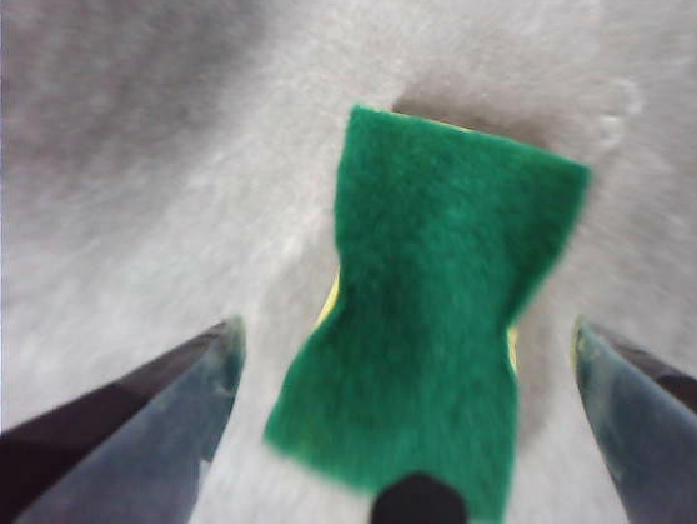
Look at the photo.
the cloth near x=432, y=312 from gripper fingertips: 0.7 inches
